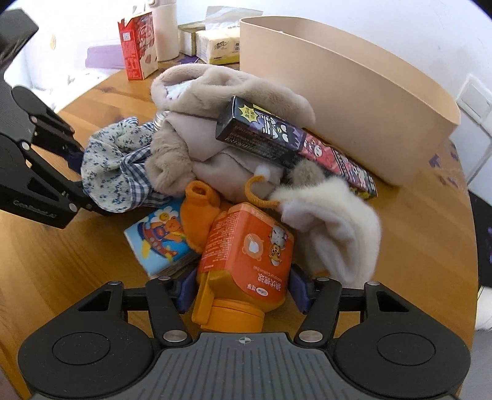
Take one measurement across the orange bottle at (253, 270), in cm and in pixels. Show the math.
Actual span ≈ 4.8 cm
Endpoints: (200, 262), (288, 276)
Span in the image = sqrt((288 - 200)^2 + (276 - 262)^2) = 89 px
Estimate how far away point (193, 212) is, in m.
0.17
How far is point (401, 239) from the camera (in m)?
0.20
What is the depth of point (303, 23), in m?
0.29
